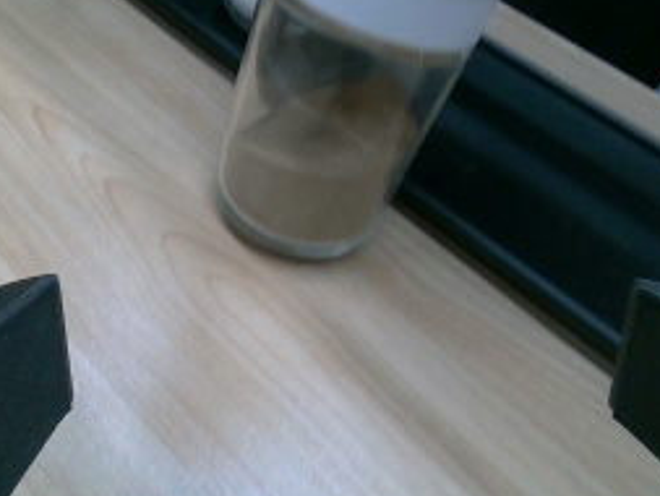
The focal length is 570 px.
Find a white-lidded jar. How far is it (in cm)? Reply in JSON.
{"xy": [376, 9], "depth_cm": 12.7}
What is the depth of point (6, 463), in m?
0.072
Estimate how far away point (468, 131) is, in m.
0.282
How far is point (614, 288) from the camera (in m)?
0.224
